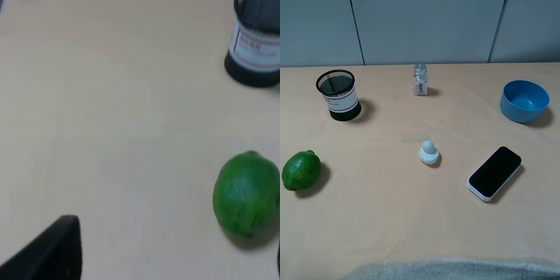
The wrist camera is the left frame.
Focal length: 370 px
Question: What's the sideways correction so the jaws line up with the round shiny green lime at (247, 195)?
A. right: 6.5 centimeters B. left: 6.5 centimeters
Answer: A.

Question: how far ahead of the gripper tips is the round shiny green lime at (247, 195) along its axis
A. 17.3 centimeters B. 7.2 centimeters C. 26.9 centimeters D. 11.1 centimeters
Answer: A.

